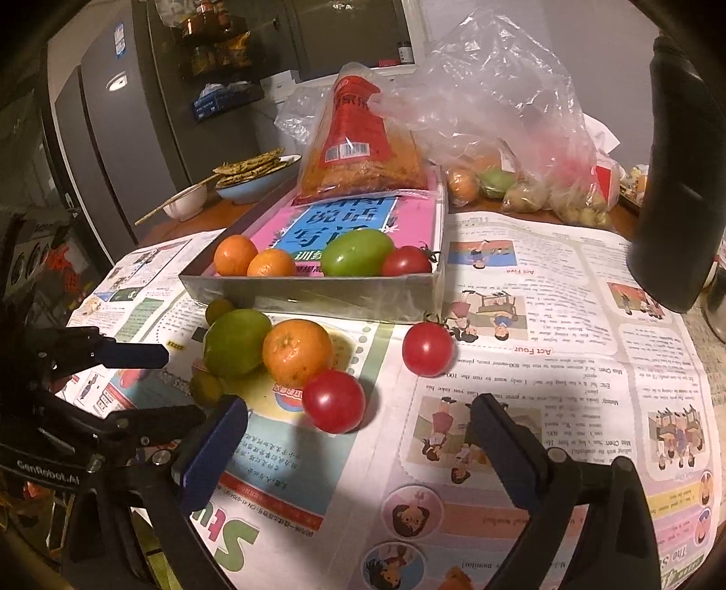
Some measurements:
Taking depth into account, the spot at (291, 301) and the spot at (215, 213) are 417 millimeters apart.
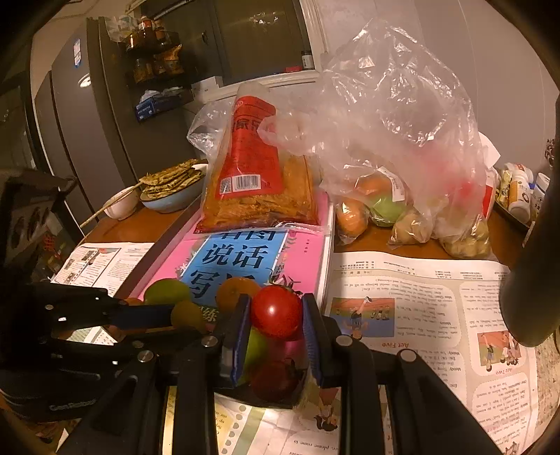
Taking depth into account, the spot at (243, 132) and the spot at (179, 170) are 230 millimeters apart.
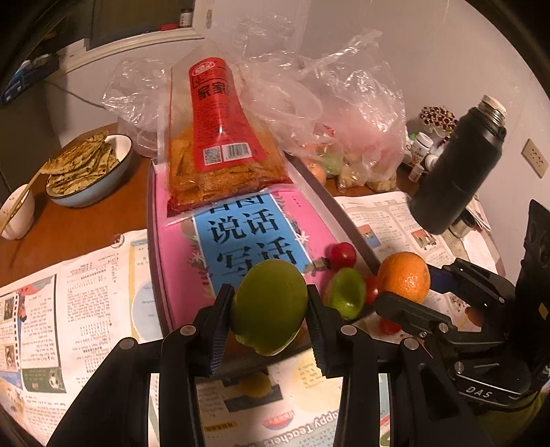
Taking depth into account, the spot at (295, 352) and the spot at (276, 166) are 236 millimeters apart.
